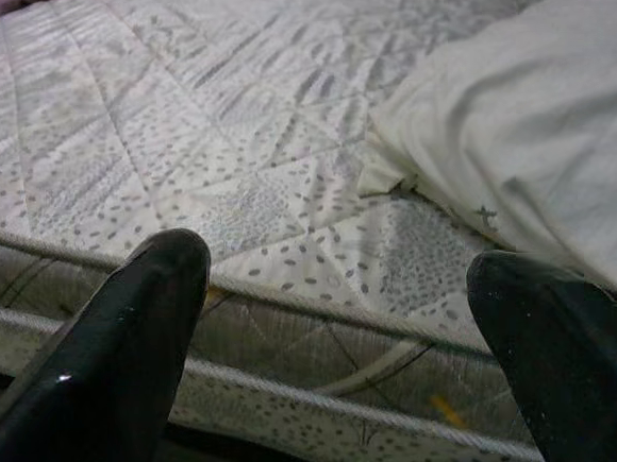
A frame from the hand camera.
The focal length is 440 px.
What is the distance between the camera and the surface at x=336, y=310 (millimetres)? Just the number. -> 295
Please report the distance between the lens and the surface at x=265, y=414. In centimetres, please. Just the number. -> 35.9
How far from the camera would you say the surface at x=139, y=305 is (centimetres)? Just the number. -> 6.9
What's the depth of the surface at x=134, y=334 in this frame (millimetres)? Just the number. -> 66
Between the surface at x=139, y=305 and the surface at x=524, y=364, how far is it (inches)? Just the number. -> 2.7
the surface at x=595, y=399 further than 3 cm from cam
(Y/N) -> Y
